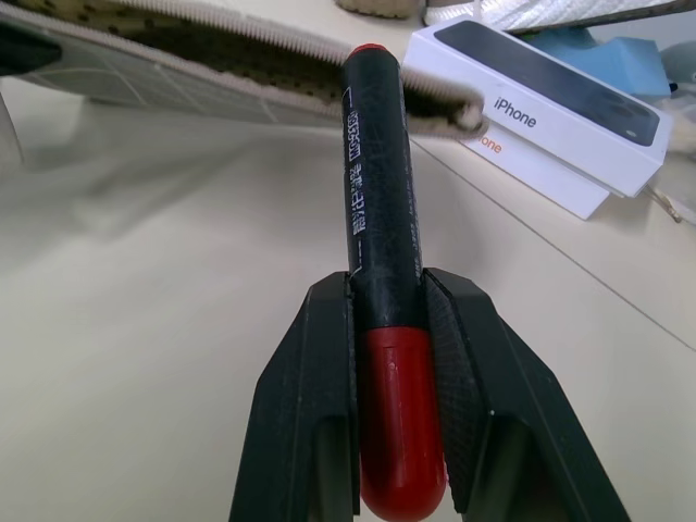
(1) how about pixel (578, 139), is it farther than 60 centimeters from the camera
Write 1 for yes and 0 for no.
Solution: 0
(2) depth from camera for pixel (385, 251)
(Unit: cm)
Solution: 9.4 centimeters
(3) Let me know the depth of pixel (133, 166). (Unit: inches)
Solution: 8.2 inches
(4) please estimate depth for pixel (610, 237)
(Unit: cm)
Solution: 27.8 centimeters
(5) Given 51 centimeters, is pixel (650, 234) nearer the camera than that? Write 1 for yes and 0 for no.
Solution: 1
